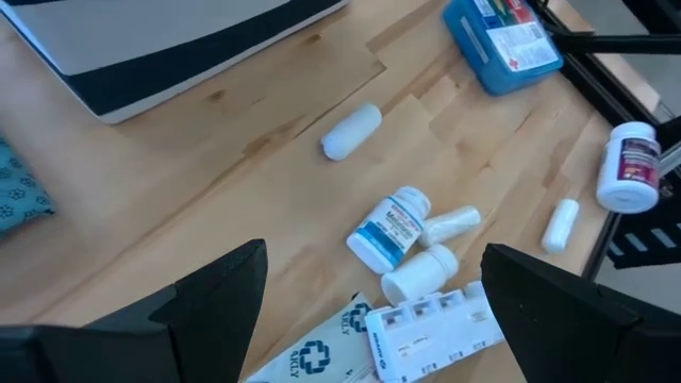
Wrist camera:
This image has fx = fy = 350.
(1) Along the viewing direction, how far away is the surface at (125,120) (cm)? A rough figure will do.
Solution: 32
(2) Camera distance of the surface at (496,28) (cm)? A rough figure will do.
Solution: 49
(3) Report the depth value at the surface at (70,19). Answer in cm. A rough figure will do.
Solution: 18
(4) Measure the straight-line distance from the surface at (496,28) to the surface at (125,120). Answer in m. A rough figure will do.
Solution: 0.48
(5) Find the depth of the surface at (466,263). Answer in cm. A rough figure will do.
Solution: 40
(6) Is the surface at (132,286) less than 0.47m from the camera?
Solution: yep
